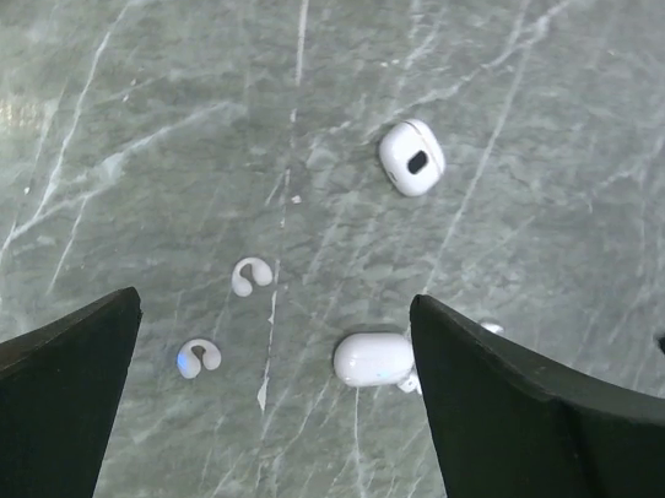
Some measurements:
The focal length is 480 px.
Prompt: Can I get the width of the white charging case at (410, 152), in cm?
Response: Roughly 4.4 centimeters.

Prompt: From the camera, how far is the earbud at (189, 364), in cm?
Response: Roughly 30.4 centimeters.

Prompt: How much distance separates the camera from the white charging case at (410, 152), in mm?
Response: Roughly 342 millimeters.

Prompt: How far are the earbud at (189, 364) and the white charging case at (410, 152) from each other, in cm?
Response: Roughly 20.9 centimeters.

